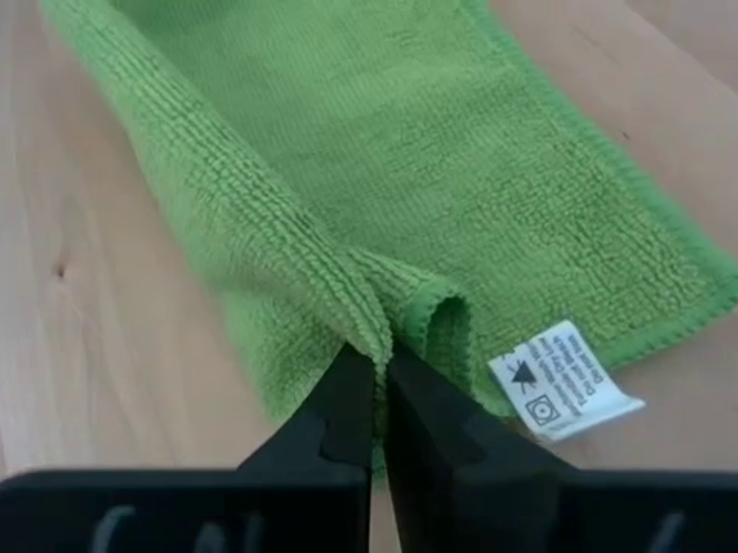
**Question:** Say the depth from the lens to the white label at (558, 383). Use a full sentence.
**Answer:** In camera coordinates, the white label at (558, 383) has a depth of 11.4 cm.

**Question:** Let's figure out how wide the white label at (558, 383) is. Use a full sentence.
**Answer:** The real width of the white label at (558, 383) is roughly 2.2 cm.

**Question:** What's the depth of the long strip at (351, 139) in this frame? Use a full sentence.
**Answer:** The camera sees the long strip at (351, 139) at a depth of 16.1 cm.

